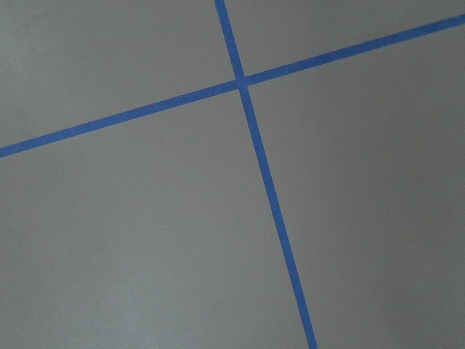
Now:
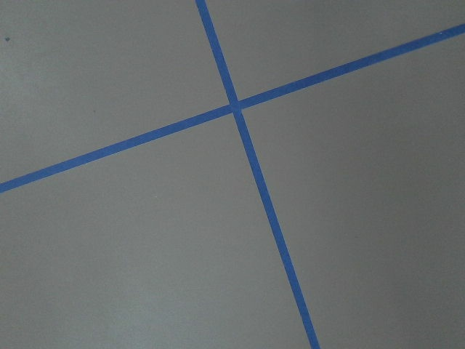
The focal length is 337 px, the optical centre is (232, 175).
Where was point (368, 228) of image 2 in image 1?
[370, 215]
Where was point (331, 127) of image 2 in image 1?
[339, 109]
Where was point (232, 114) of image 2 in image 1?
[237, 90]
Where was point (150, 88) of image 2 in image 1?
[153, 58]
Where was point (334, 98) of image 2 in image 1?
[344, 79]
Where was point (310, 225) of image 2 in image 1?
[311, 209]
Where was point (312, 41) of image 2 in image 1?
[325, 18]
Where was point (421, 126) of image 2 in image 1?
[431, 114]
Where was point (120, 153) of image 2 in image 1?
[119, 125]
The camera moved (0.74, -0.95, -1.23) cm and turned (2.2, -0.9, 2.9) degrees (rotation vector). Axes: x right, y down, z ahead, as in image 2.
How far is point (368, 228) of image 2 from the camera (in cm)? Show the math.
Same point in image 1: (370, 215)
Lens distortion: small
With the camera's turn undone = (370, 215) rotated by (-2.2, 0.9, -2.9) degrees = (379, 221)
Parallax in x = 379 - 368 = 11 px
Pixels from centre = 379 - 232 = 147 px
Depth = (focal length * move right - pixels from centre * move ahead) / parallax = (337 * 0.74 - 147 * (-1.23)) / 11 = (249.38 - (-180.81)) / 11 = 430.19 / 11 = 39.1 cm
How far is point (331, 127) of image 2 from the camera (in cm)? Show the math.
Same point in image 1: (339, 109)
Lens distortion: small
With the camera's turn undone = (339, 109) rotated by (-2.2, 0.9, -2.9) degrees = (341, 117)
Parallax in x = 341 - 331 = 10 px
Pixels from centre = 341 - 232 = 109 px
Depth = (focal length * move right - pixels from centre * move ahead) / parallax = (337 * 0.74 - 109 * (-1.23)) / 10 = (249.38 - (-134.07)) / 10 = 383.45 / 10 = 38.3 cm
